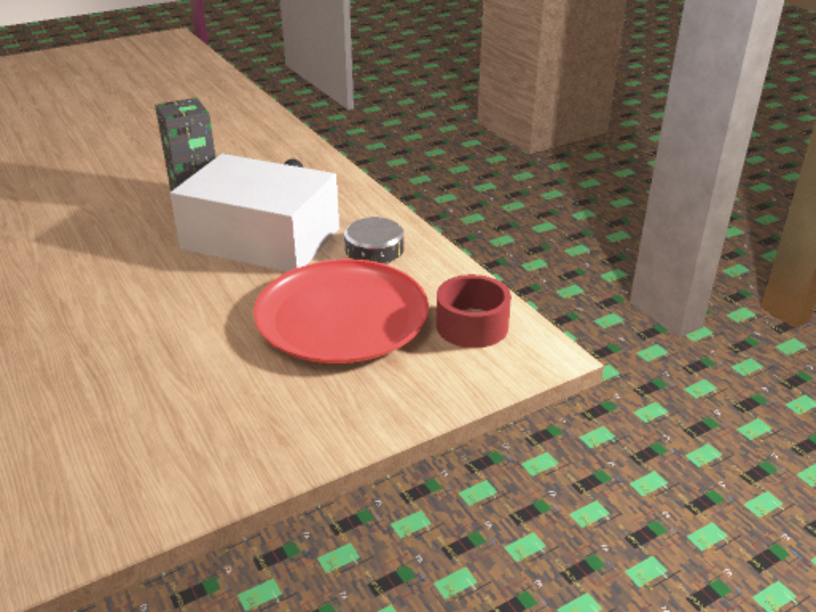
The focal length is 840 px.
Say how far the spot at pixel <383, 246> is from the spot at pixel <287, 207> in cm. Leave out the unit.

14.0

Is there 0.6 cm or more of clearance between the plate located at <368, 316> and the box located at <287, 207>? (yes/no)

yes

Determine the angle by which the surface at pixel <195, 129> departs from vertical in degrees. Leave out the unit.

0

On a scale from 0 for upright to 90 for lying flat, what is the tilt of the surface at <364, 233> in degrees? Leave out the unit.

89

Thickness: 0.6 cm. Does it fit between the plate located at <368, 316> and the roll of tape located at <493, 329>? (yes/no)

yes

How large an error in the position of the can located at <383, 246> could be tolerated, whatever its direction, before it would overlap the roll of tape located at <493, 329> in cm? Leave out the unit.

13.4

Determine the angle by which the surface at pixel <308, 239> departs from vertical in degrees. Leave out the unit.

0

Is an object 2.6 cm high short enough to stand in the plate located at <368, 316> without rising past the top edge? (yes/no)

no

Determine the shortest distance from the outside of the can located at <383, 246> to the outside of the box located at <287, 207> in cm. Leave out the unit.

3.3

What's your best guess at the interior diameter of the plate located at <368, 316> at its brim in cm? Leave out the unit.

21.3

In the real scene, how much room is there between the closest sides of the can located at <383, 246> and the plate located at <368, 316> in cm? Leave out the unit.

1.6

